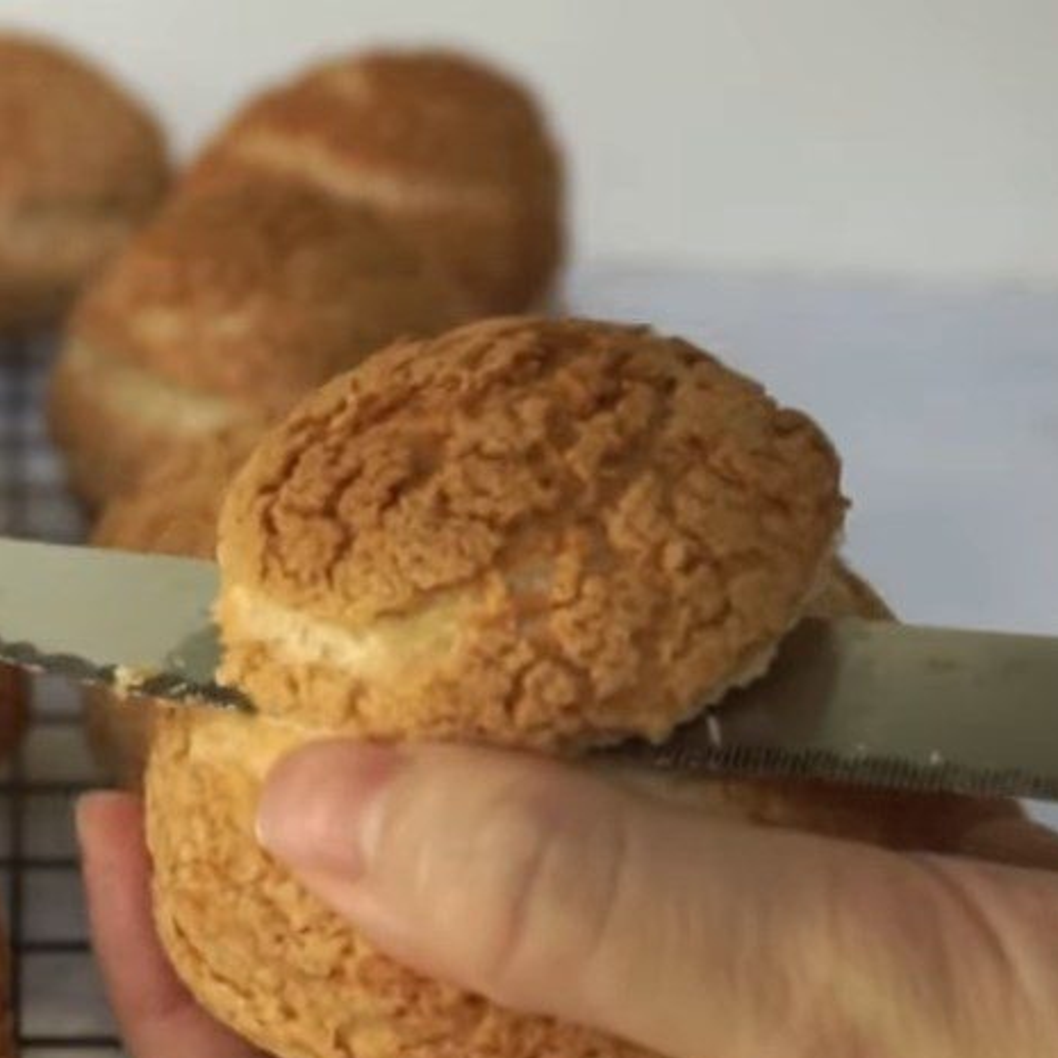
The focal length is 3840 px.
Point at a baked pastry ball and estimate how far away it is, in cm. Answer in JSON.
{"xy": [494, 633], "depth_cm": 33.6}
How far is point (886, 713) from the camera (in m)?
0.345
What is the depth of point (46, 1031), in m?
0.456
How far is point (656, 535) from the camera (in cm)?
33.8
